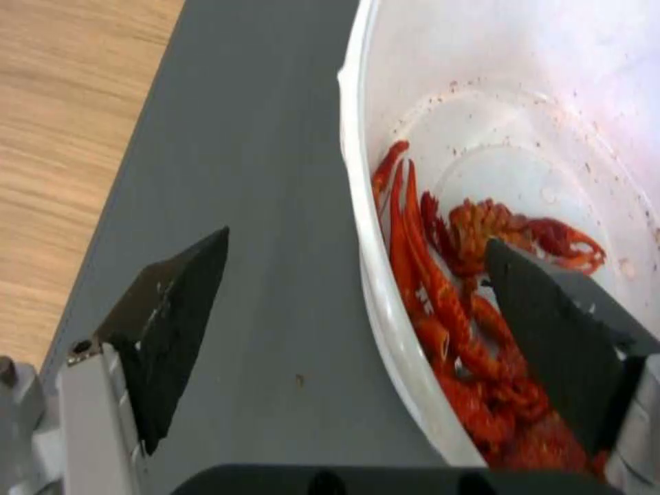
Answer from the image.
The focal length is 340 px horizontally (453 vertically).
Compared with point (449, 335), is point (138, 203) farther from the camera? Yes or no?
yes

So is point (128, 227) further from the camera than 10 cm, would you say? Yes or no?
yes

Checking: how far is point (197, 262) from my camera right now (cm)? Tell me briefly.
Roughly 10.4 cm.

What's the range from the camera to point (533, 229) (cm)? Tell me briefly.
Somewhere near 18.7 cm.

